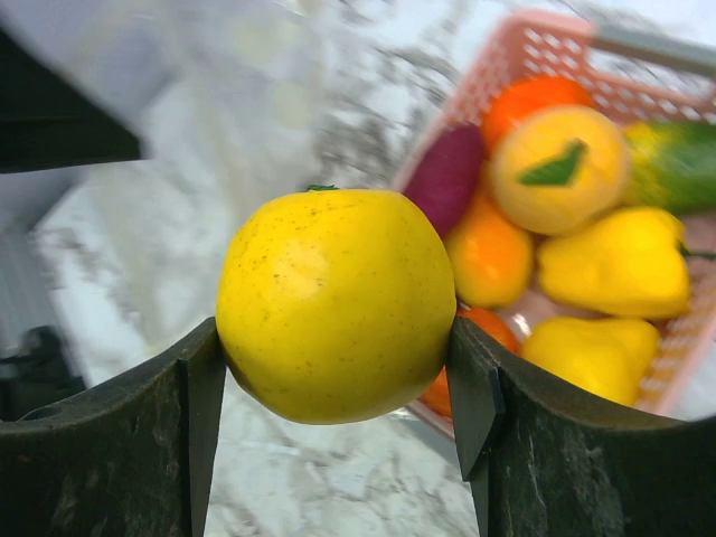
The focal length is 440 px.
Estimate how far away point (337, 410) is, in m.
0.120
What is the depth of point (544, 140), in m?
0.256
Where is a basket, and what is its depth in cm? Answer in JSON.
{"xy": [535, 41], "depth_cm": 32.7}
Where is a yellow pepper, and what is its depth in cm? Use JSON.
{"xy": [605, 355], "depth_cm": 26.6}
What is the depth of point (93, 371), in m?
0.497
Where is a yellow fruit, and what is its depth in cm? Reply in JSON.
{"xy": [337, 302], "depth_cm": 10.9}
